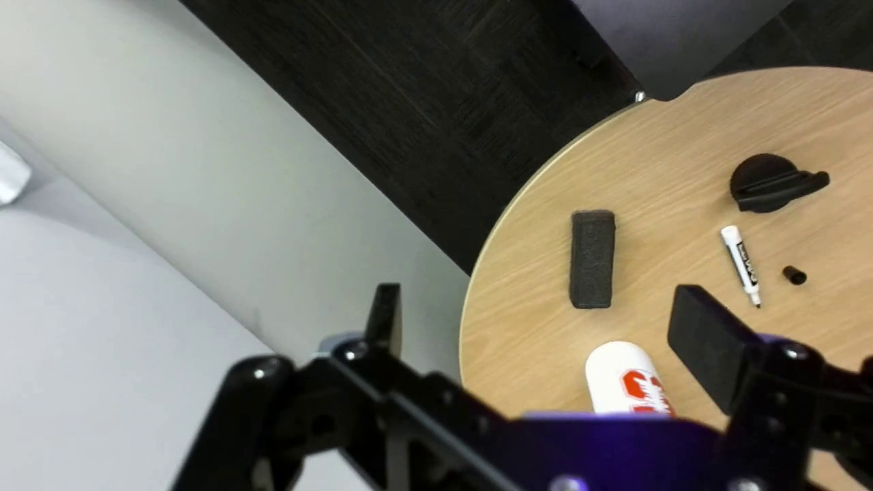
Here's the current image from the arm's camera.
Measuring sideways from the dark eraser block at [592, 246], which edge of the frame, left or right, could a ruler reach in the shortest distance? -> right
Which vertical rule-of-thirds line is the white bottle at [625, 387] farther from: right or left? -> left
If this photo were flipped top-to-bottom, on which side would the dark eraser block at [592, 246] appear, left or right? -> right
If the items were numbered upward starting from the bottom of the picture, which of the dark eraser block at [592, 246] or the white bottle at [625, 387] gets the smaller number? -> the white bottle
